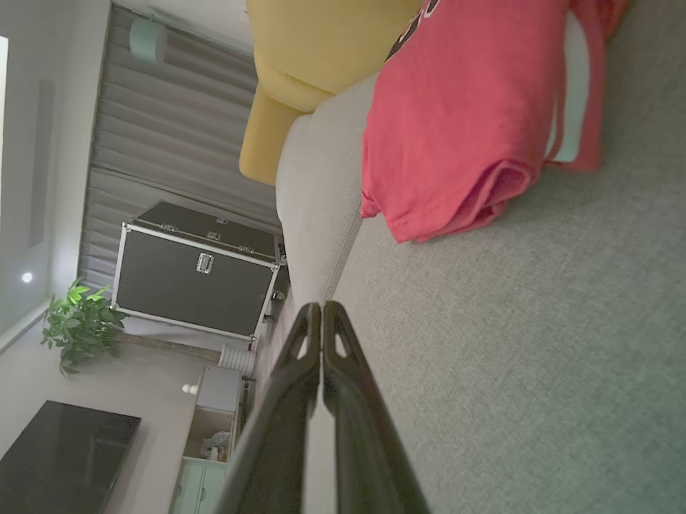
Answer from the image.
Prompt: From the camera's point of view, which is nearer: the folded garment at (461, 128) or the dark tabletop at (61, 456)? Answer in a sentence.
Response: Measured from the camera, the closer of the folded garment at (461, 128) and the dark tabletop at (61, 456) is the folded garment.

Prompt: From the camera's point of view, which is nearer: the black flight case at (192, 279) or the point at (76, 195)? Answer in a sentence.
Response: Measured from the camera, the closer of the black flight case at (192, 279) and the point at (76, 195) is the black flight case at (192, 279).

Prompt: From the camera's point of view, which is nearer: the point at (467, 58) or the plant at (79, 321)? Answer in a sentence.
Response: Measured from the camera, the closer of the point at (467, 58) and the plant at (79, 321) is the point at (467, 58).

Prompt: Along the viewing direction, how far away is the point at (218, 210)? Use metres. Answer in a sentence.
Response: Relative to the camera, the point at (218, 210) sits at a depth of 3.641 m.

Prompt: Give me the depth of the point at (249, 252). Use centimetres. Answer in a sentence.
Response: The camera is separated from the point at (249, 252) by 279.3 cm.

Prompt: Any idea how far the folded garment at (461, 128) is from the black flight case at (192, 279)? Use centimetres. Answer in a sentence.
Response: The Euclidean distance from the folded garment at (461, 128) to the black flight case at (192, 279) measures 277.2 cm.

